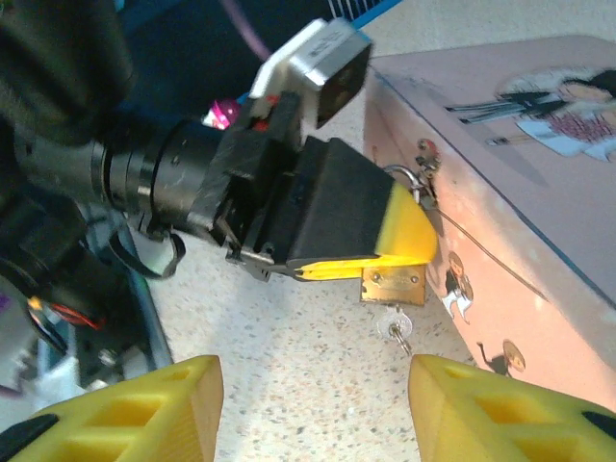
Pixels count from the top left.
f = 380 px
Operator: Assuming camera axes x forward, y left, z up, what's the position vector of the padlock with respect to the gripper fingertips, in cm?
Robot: (8.2, -3.7, 1.2)
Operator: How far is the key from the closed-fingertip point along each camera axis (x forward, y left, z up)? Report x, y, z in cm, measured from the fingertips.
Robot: (8.1, -3.9, -0.8)
